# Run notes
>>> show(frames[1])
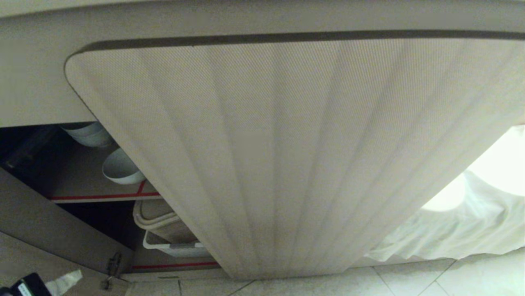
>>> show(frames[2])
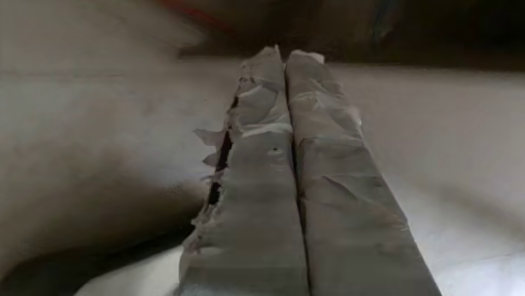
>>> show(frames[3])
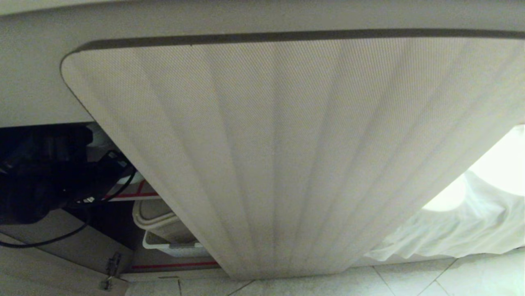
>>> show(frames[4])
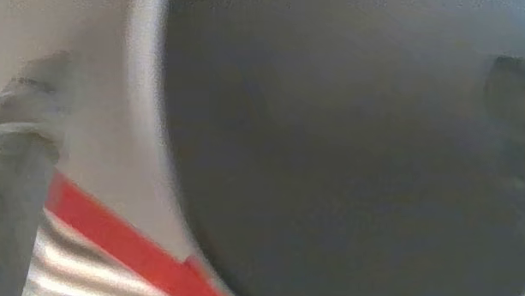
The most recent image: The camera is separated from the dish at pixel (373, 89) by 14.8 cm.
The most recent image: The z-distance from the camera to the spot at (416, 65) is 14.8 cm.
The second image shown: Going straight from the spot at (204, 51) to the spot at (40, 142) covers 23.5 cm.
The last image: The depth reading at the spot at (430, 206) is 14.0 cm.
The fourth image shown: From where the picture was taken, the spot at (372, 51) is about 14.8 cm away.
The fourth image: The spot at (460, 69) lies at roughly 14.7 cm from the camera.
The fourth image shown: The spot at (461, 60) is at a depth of 14.7 cm.
